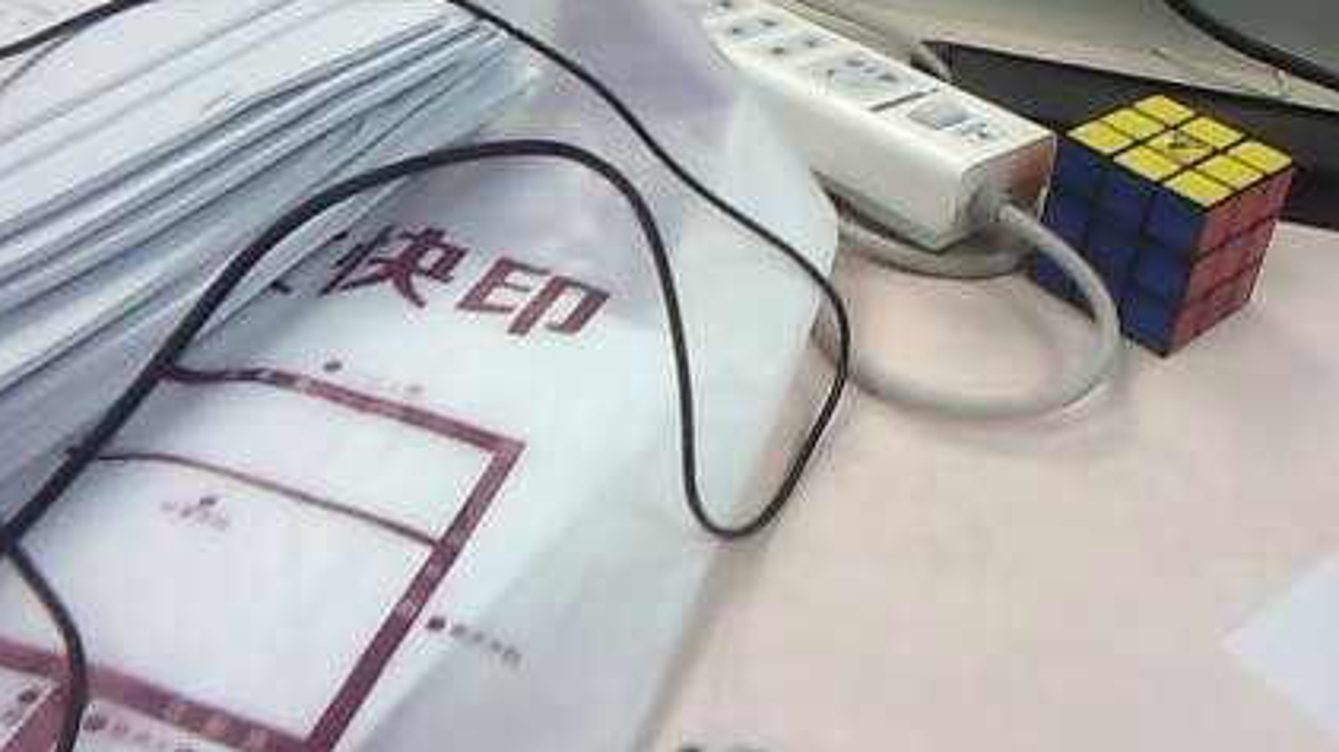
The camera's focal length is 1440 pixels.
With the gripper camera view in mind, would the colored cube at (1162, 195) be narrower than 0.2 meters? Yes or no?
yes
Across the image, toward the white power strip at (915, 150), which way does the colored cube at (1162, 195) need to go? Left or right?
left
